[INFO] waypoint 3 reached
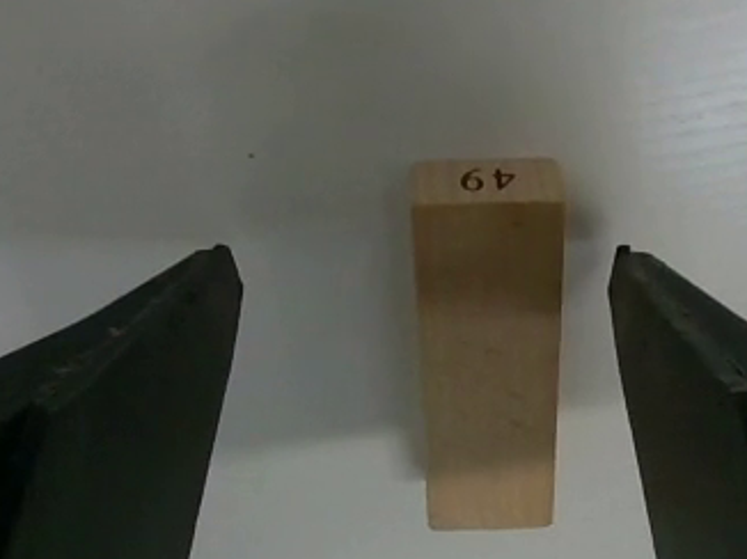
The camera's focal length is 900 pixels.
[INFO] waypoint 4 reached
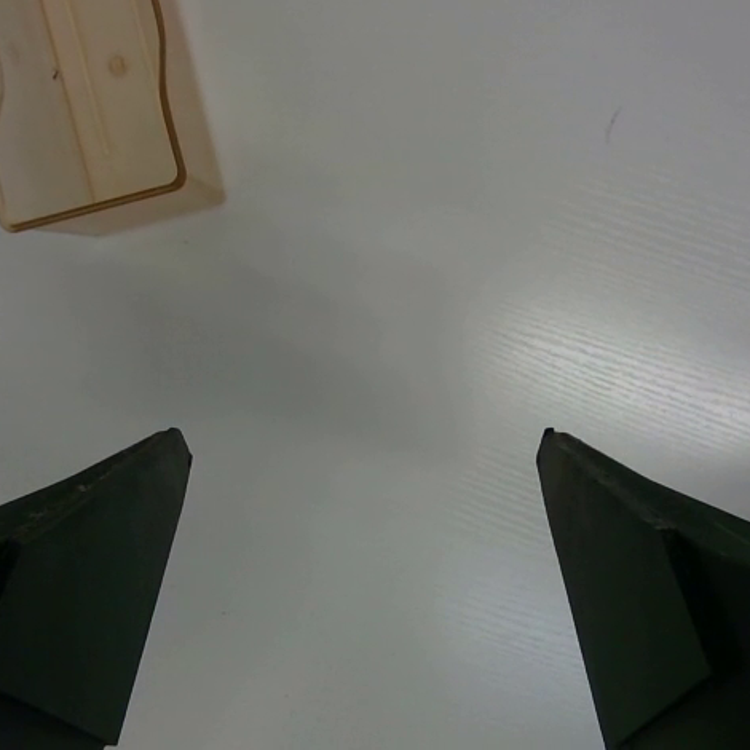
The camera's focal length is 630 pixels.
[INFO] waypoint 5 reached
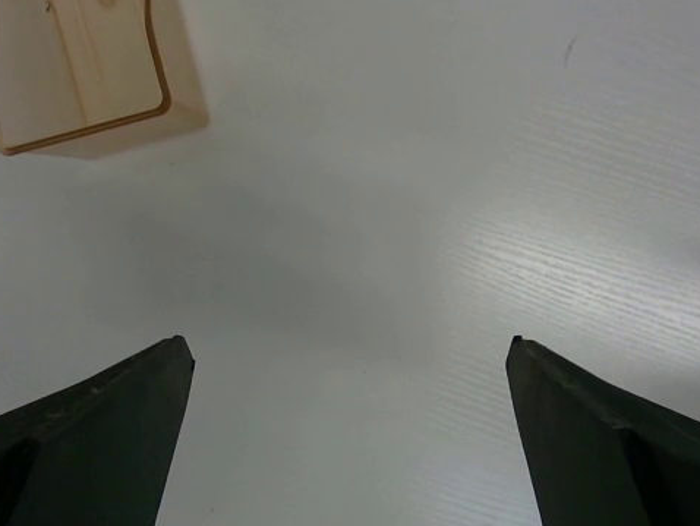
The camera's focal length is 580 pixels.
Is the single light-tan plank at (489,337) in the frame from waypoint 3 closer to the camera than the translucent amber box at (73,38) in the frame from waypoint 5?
yes
